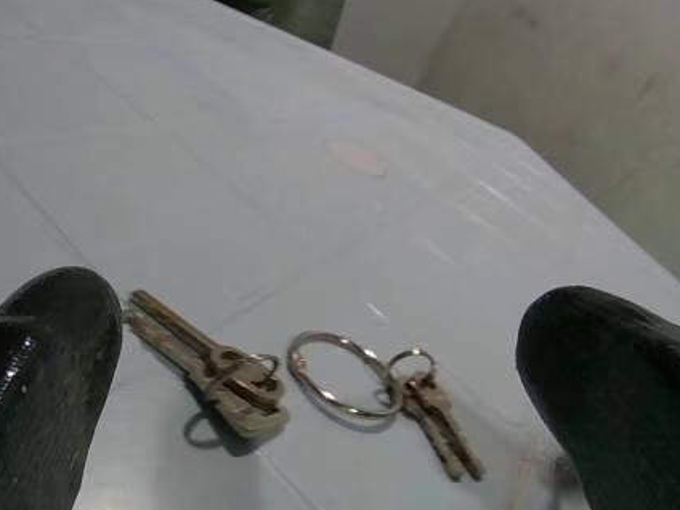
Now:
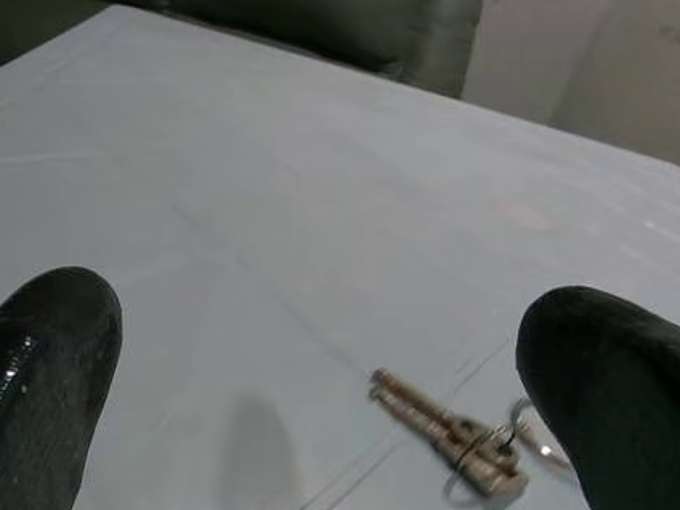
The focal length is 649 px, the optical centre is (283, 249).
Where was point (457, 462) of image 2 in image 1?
[208, 396]
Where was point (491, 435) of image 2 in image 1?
[253, 368]
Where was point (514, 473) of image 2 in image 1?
[274, 410]
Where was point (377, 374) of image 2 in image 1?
[134, 296]
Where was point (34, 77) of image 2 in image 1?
out of view
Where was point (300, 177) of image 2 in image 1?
[112, 86]
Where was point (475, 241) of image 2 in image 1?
[297, 175]
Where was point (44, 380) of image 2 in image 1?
on the gripper
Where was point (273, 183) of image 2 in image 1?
[75, 87]
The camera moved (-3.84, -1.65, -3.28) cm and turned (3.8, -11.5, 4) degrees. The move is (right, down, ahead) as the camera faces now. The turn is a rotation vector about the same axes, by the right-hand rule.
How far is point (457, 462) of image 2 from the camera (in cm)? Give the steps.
In image 1: (208, 396)
Lens distortion: small
Corrected for the turn = (208, 396) rotated by (-3.8, 11.5, -4) degrees = (351, 442)
Disparity in x = 351 - 457 = -106 px
Pixels from centre = 351 - 283 = 68 px
Depth = (focal length * move right - pixels from centre * move ahead) / disparity = (649 * (-3.84) - 68 * (-3.28)) / (-106) = (-2492.16 - (-223.04)) / (-106) = -2269.12 / (-106) = 21.4 cm
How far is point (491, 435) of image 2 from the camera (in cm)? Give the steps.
In image 1: (253, 368)
Lens distortion: small
Corrected for the turn = (253, 368) rotated by (-3.8, 11.5, -4) degrees = (395, 412)
Disparity in x = 395 - 491 = -96 px
Pixels from centre = 395 - 283 = 112 px
Depth = (focal length * move right - pixels from centre * move ahead) / disparity = (649 * (-3.84) - 112 * (-3.28)) / (-96) = (-2492.16 - (-367.36)) / (-96) = -2124.8 / (-96) = 22.1 cm
